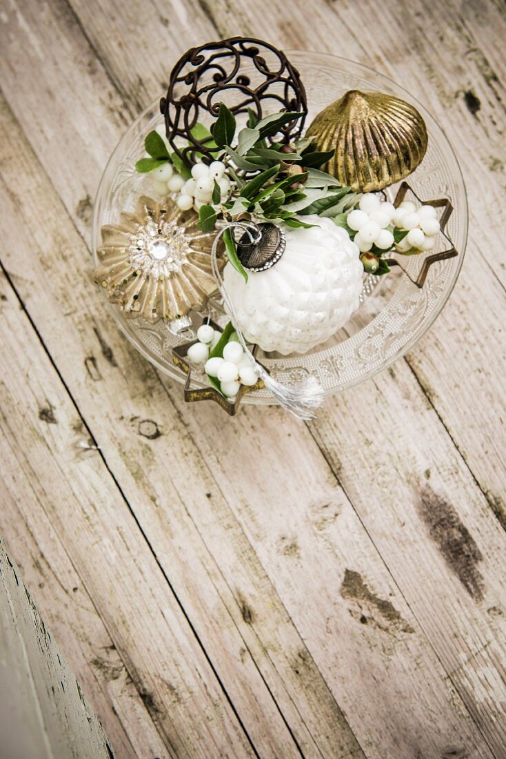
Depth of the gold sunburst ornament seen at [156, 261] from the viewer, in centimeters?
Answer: around 42.5 centimeters
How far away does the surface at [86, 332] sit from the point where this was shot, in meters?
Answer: around 0.521 meters
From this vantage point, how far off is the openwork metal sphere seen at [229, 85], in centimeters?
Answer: around 38.3 centimeters
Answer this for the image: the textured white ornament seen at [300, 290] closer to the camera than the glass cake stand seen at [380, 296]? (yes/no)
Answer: yes
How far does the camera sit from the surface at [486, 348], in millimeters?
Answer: around 511 millimeters
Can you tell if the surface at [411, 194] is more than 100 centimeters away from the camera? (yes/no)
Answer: no
